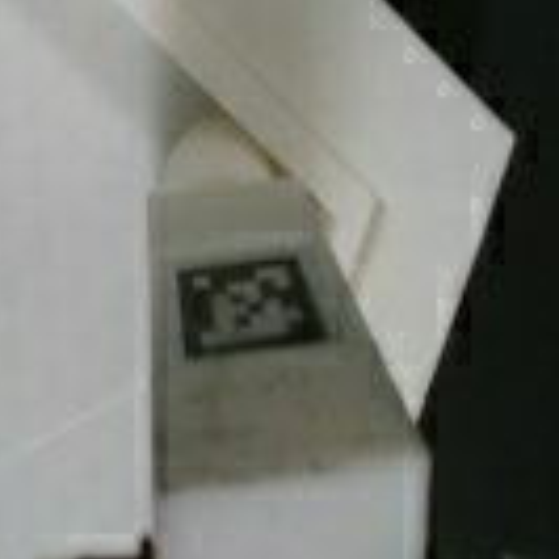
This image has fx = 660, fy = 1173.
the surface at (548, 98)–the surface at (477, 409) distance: 49 mm.
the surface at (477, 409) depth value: 182 mm.
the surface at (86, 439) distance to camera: 173 mm.
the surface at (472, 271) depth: 176 mm.
